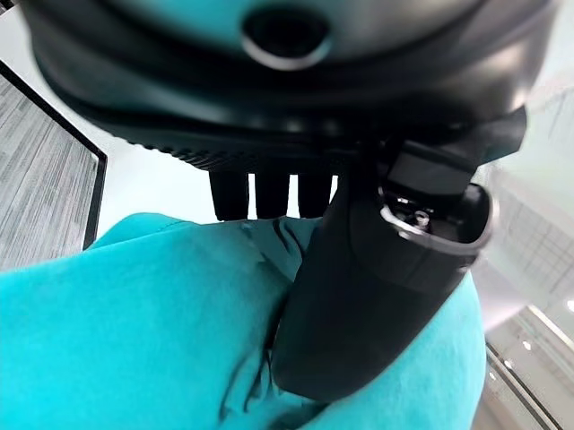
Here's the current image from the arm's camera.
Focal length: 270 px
Query: Which of the surface at [333, 213] and the surface at [273, 408] is at the greater distance from the camera?
Result: The surface at [273, 408]
Query: Estimate the distance that separates the surface at [276, 348] and the surface at [404, 270]. Roughly is fine.
Result: 5 centimetres
Query: From the surface at [333, 213], how far is the surface at [248, 230]? Roughly is fine.
Result: 5 centimetres
Query: Looking from the camera, how much further away is the surface at [276, 348] than the surface at [404, 270]? Roughly is fine.
Result: 3 centimetres
